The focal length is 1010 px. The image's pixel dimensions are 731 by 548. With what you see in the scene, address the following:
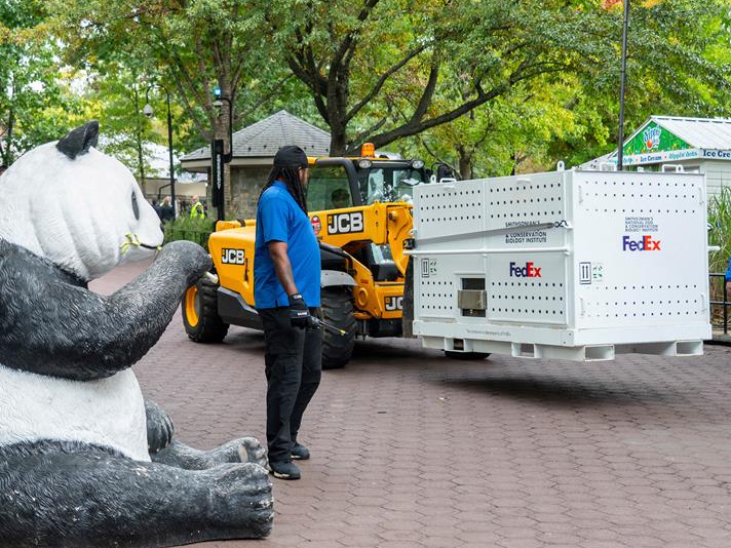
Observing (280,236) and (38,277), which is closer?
(38,277)

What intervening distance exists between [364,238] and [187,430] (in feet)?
12.6

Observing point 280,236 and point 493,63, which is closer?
point 280,236

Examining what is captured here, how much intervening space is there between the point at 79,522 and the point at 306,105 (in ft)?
128

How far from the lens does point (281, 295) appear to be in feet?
20.2

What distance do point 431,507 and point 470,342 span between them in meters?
4.13

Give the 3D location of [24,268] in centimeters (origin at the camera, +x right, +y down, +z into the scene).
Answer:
(-141, -2, 420)

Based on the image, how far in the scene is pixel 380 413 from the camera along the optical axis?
858 centimetres

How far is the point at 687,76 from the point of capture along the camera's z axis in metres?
20.7

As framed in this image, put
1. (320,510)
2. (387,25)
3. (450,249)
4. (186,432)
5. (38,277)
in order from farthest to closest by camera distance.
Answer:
(387,25)
(450,249)
(186,432)
(320,510)
(38,277)

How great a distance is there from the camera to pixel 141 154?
40.9m

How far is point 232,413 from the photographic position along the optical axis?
852cm

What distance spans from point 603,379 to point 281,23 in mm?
11991

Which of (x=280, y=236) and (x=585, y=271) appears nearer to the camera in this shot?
(x=280, y=236)

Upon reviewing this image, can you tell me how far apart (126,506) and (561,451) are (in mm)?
3691

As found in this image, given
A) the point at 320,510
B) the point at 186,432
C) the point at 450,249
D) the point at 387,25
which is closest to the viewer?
the point at 320,510

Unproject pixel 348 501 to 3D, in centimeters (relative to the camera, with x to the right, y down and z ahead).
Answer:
(-10, 129, 576)

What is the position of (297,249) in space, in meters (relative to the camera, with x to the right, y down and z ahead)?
(-0.42, -0.15, 6.21)

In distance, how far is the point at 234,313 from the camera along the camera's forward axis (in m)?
12.3

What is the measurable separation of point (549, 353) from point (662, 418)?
1.11 meters

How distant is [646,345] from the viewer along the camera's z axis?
29.5ft

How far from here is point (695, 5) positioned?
69.2 feet

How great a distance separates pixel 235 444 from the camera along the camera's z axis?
531cm
